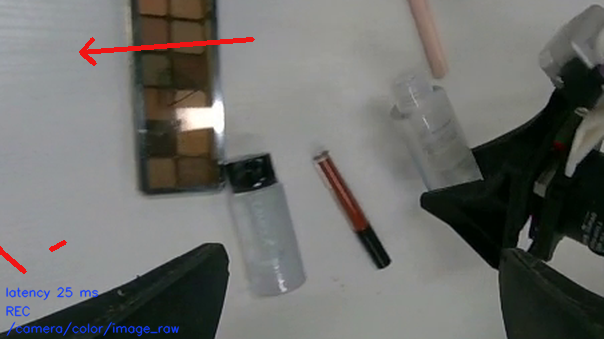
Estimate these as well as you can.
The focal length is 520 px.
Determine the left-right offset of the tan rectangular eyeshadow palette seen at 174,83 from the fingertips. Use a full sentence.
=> Lining my fingers up with the tan rectangular eyeshadow palette seen at 174,83 takes a sideways move of 12.0 cm left.
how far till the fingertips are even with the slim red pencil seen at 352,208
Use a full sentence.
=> The slim red pencil seen at 352,208 lies ahead of the gripper tips, along the gripper axis, by 15.8 cm.
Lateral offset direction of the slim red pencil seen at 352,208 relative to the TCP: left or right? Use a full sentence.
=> The side of the gripper that the slim red pencil seen at 352,208 is on is the left.
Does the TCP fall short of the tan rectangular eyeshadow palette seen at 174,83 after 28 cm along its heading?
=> No
